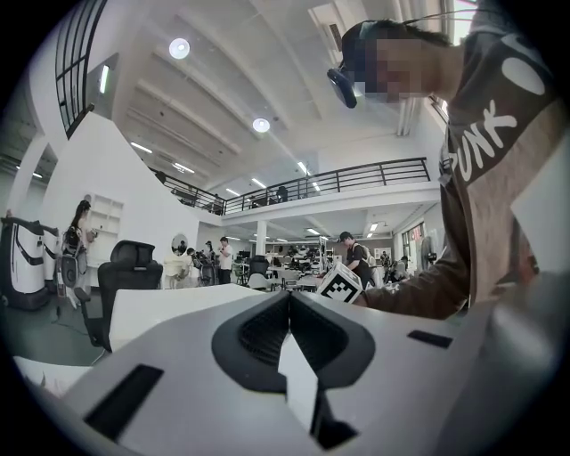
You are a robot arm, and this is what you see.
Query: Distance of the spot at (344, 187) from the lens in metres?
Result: Roughly 3.99 m
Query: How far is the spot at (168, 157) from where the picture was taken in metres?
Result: Roughly 5.11 m
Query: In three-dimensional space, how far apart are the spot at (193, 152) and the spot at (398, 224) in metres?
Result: Roughly 10.63 m
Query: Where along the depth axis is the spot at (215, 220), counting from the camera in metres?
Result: Roughly 5.50 m
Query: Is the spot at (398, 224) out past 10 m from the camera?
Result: Nope
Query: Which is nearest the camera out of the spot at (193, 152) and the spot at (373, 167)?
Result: The spot at (373, 167)
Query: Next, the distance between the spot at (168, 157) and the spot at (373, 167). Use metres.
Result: Roughly 9.00 m
